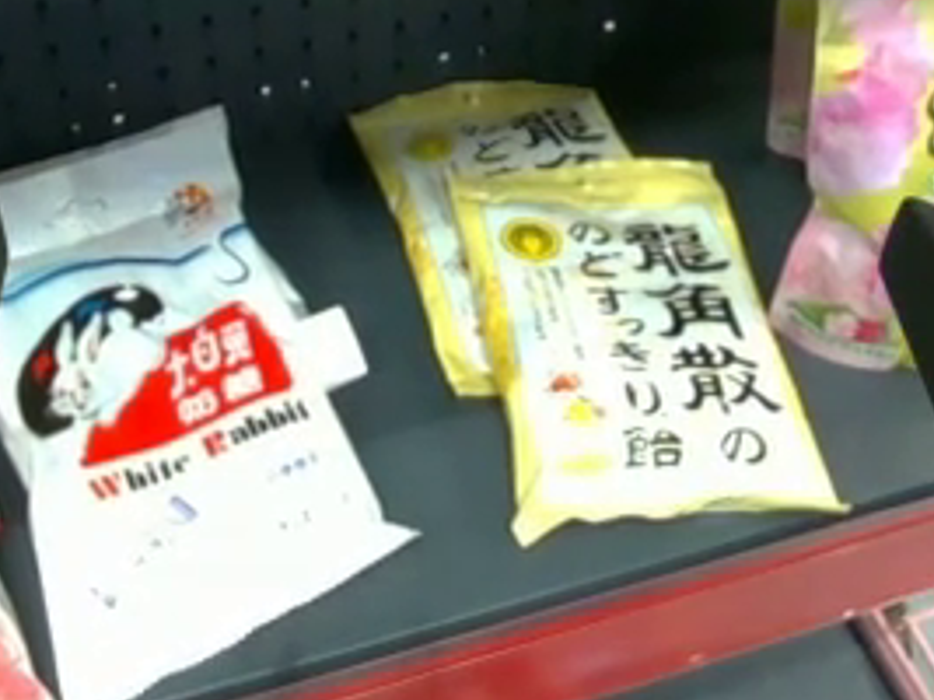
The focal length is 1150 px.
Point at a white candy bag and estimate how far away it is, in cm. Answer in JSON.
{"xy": [201, 495], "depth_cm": 42.2}
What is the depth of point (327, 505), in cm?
42.8
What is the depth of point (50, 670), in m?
0.410
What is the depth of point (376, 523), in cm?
43.6
